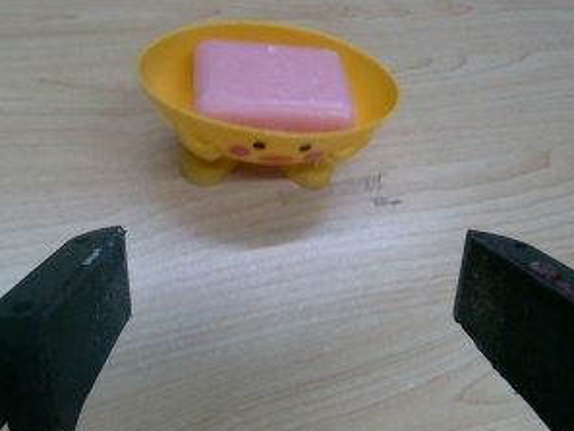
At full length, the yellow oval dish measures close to 11.7 centimetres.
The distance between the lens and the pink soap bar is 19.5 centimetres.
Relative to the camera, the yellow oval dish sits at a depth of 18.6 centimetres.
